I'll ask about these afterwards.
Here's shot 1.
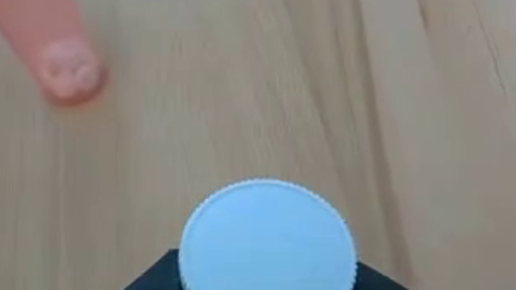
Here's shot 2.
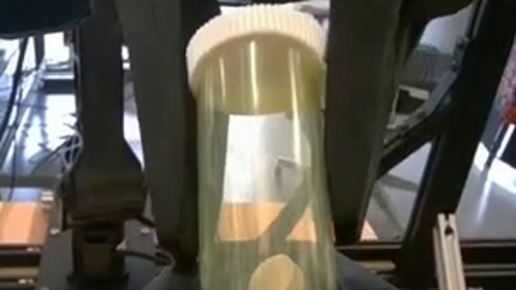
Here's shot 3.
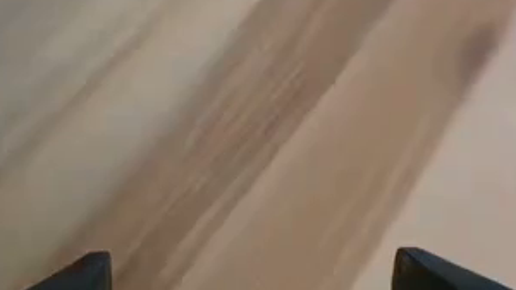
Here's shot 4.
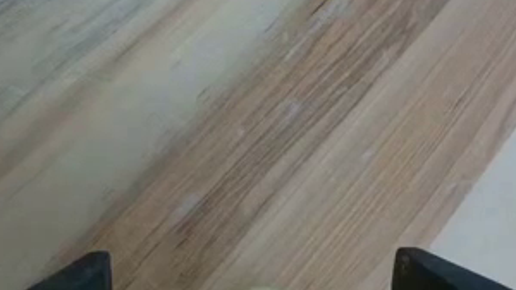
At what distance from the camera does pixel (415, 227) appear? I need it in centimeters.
15.8cm
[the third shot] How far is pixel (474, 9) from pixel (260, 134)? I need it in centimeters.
10.7cm
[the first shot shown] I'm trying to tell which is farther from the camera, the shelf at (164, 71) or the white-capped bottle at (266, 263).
the shelf
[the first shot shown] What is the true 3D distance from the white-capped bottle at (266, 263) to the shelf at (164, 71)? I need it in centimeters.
11.4cm
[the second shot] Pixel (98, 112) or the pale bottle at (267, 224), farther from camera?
pixel (98, 112)
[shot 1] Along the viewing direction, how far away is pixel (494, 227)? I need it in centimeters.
19.3cm
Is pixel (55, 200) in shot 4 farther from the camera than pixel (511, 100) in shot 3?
no
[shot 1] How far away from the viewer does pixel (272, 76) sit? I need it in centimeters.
17.8cm
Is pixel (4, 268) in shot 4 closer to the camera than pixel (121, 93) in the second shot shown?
yes
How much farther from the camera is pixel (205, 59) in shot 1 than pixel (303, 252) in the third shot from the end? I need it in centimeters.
10.2cm
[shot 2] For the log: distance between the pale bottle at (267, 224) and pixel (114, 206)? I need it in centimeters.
47.6cm
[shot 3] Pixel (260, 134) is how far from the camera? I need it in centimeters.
16.0cm
